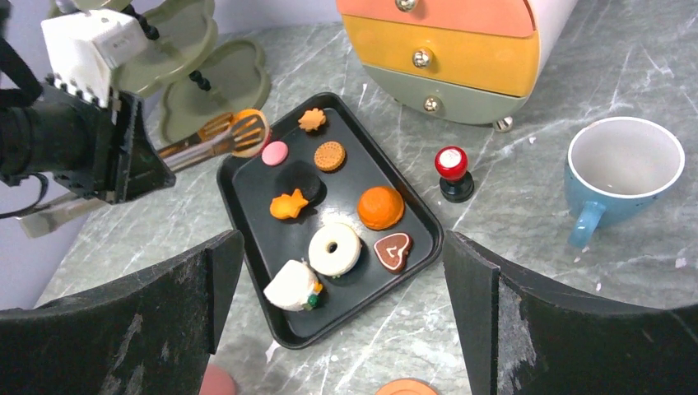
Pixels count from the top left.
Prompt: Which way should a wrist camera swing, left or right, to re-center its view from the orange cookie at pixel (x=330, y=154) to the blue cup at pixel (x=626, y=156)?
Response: right

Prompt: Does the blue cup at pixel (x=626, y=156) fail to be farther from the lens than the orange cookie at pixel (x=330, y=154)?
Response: yes

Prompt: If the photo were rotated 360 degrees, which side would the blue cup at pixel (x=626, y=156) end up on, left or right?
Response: right

